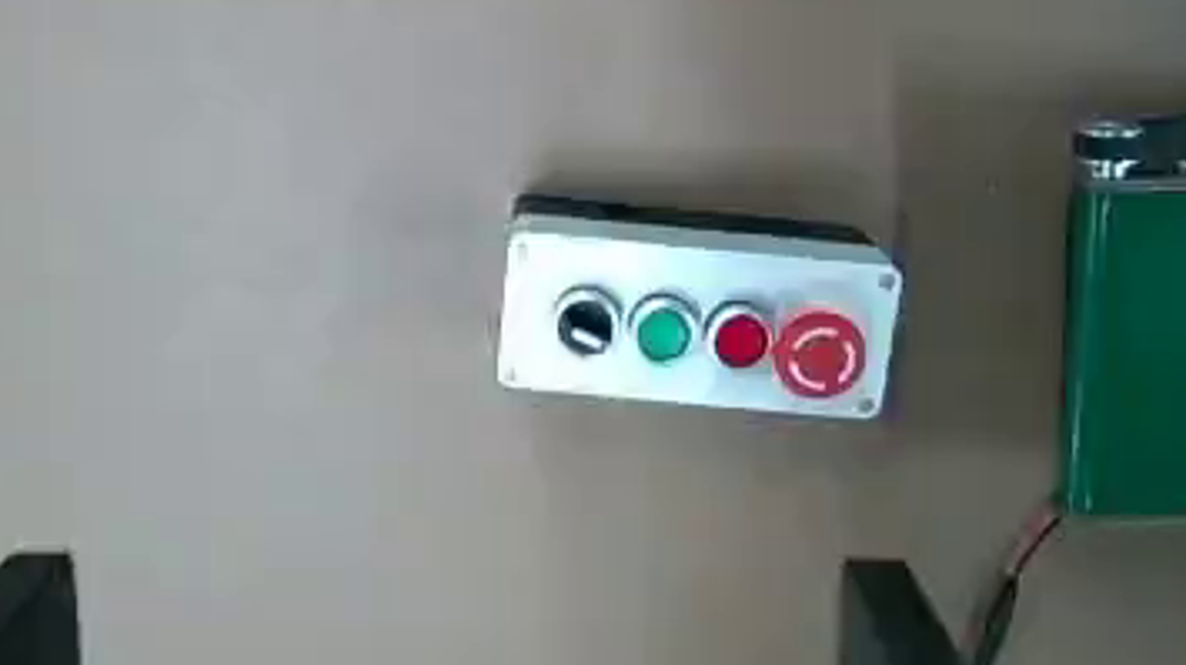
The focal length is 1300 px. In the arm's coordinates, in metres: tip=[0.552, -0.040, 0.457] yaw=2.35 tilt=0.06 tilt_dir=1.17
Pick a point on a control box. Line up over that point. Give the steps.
Control box: at (699, 315)
Going straight down, the gripper lands at: (512, 87)
Offset right in the image ≈ 0.081 m
Offset up in the image ≈ -0.090 m
Image right, in the arm's axes = (cos(yaw), sin(yaw)) = (cos(2.35), sin(2.35)) = (-0.703, 0.711)
Image up, in the arm's axes = (-sin(yaw), cos(yaw)) = (-0.711, -0.703)
Move = offset right × image right + offset up × image up = 0.081 × (-0.703, 0.711) + (-0.090) × (-0.711, -0.703) = (0.007, 0.121) m
New position = tip + move = (0.552, -0.040) + (0.007, 0.121) = (0.559, 0.081) m
Length of the move = √(0.007² + 0.121²) = 0.121 m
Already lined up (within 0.02 m)? 0.121 ≥ 0.02, so no
